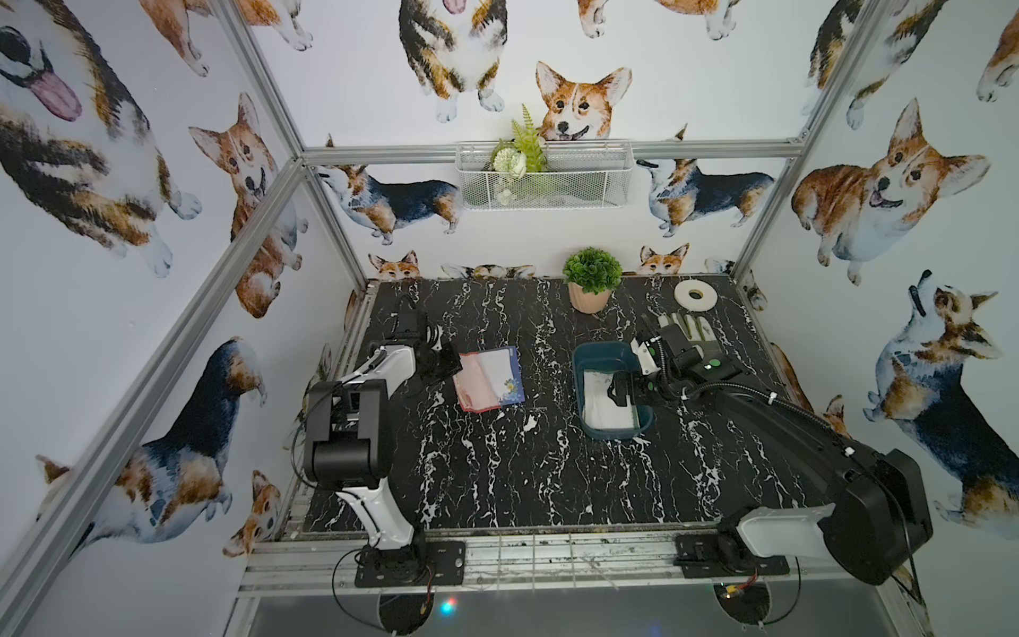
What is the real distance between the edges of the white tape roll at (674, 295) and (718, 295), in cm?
13.2
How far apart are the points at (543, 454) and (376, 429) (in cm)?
48.4
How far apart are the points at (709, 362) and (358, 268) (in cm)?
102.6
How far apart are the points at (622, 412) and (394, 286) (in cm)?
77.6
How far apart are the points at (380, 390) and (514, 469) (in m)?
0.460
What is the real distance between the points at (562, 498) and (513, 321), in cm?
48.9
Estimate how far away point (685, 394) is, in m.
0.591
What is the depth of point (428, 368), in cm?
82.6
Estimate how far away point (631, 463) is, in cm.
87.6
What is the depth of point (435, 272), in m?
1.258
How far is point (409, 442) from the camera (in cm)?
91.3
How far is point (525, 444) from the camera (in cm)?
90.6
